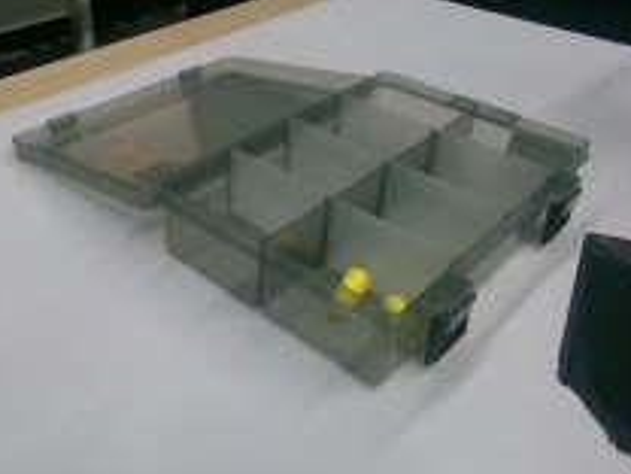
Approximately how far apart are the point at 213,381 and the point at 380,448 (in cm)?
6.9

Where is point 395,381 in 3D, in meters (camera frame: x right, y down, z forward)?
(0.031, 0.059, 0.283)

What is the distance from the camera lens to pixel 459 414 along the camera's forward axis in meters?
0.274

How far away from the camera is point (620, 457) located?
0.884 ft

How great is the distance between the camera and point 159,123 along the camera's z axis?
0.433m

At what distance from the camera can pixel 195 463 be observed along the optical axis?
0.779ft

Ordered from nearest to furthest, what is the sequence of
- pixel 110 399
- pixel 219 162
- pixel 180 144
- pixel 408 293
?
1. pixel 110 399
2. pixel 408 293
3. pixel 219 162
4. pixel 180 144

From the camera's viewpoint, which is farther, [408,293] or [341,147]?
[341,147]

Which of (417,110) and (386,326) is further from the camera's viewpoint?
(417,110)

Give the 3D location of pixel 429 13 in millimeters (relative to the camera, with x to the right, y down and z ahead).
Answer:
(107, -216, 659)

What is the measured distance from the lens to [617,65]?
59.1 centimetres

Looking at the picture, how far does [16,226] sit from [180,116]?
0.492ft

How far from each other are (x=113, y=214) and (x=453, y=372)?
0.619 ft

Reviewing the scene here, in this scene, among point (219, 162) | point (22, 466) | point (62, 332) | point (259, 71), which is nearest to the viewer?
point (22, 466)

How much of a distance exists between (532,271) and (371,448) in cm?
14.3

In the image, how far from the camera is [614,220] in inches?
15.81

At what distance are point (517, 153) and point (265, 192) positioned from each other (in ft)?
0.518

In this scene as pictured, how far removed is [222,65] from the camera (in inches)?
19.96

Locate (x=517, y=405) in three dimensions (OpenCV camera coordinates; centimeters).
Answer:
(7.8, 6.7, 28.2)

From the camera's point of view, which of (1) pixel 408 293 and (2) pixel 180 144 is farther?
(2) pixel 180 144

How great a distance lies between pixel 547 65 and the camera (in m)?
0.580

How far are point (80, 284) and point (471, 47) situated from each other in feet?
1.405

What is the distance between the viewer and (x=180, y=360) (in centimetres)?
27.4
